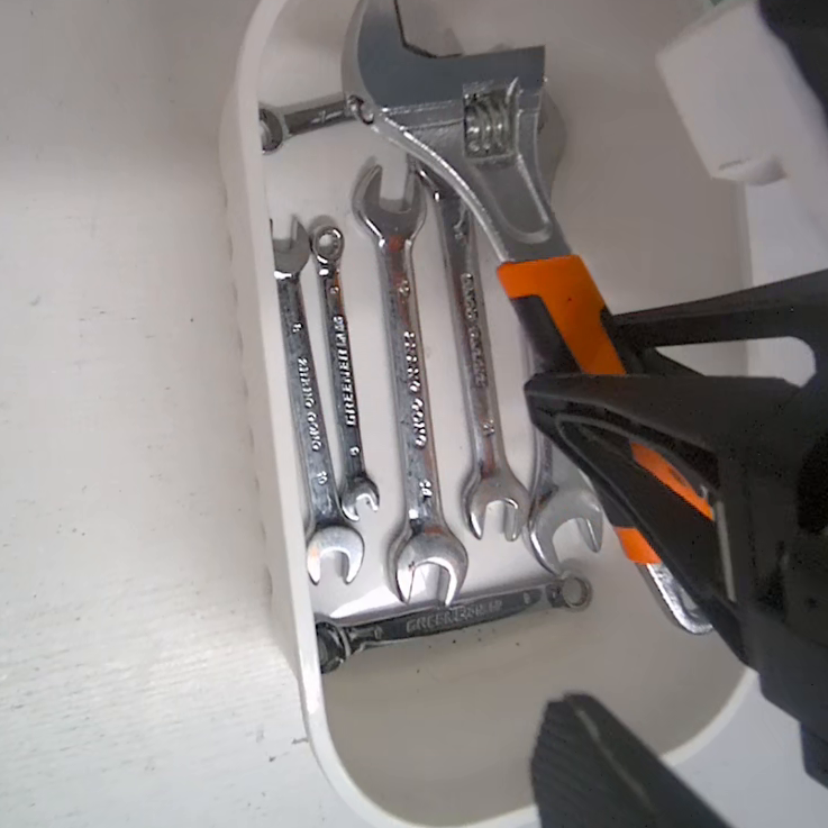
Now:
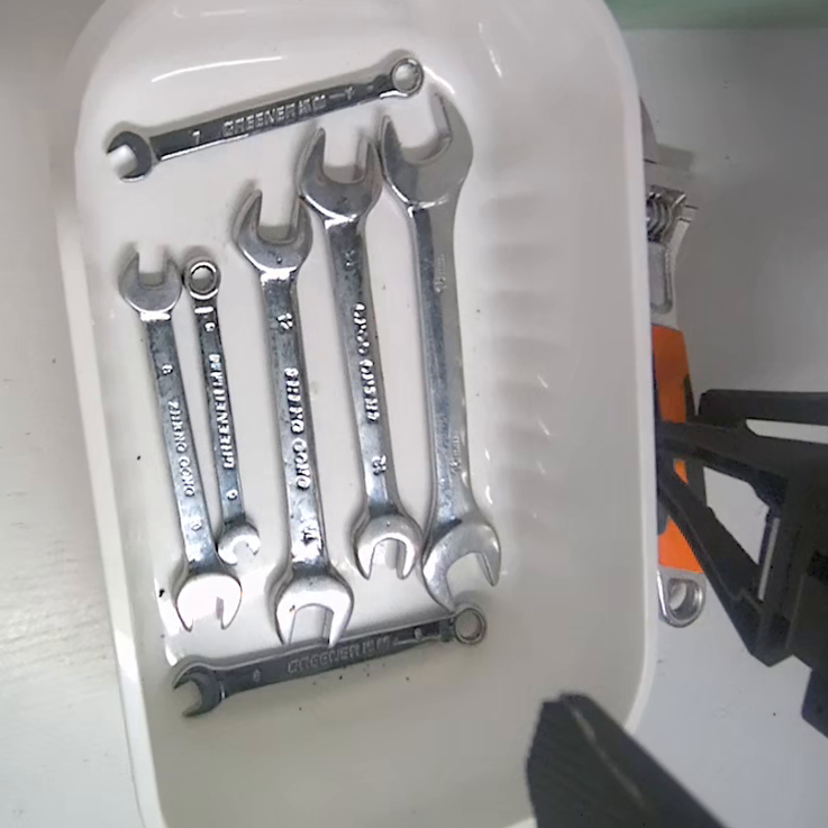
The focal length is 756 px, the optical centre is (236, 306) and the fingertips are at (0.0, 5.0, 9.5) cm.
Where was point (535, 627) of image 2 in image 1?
[633, 596]
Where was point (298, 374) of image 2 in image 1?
[414, 337]
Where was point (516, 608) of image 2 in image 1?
[616, 576]
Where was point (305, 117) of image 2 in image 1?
[420, 99]
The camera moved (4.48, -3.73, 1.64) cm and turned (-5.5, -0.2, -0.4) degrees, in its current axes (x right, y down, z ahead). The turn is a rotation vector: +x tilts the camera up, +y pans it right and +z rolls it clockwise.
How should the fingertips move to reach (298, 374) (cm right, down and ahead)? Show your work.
Match in image 1: (414, 337)
Lens distortion: small
Without the rotation = (414, 337) rotated by (5.5, 0.2, 0.4) degrees = (417, 266)
Parallax in x = 417 − 298 = 119 px
Pixels from centre = 417 − 236 = 181 px
Depth = (focal length × move right − pixels from centre × move ahead) / parallax = (756 × 4.48 − 181 × 1.64) / 119 = (3386.88 − 296.84) / 119 = 3090.04 / 119 = 26.0 cm
Right of the camera = (x − centre x) × depth / focal length = (298 − 236) × 26.0 / 756 = 2.1 cm
Down from the camera = (y − centre y) × depth / focal length = (374 − 306) × 26.0 / 756 = 2.3 cm
Offset = (right, down, depth) − fingertips = (2.1, 2.3, 26.0) − (0.0, 5.0, 9.5) = (2.1, -2.7, 16.5) cm
Would the fingertips close on that exact spot? no
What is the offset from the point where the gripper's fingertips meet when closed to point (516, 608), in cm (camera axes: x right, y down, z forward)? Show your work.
Match in image 1: (616, 576)
Lens distortion: small
Without the rotation = (616, 576) rotated by (5.5, 0.2, 0.4) degrees = (607, 500)
Parallax in y = 500 − 608 = -108 px
Pixels from centre = 500 − 306 = 194 px
Depth = (focal length × move down − pixels from centre × move ahead) / parallax = (756 × (-3.73) − 194 × 1.64) / (-108) = (-2819.88 − 318.16) / (-108) = -3138.04 / (-108) = 29.1 cm
Right of the camera ≈ 10.8 cm
Down from the camera ≈ 10.9 cm
Offset = (right, down, depth) − fingertips = (10.8, 10.9, 29.1) − (0.0, 5.0, 9.5) = (10.8, 5.9, 19.6) cm
Would the fingertips close on that exact spot? no
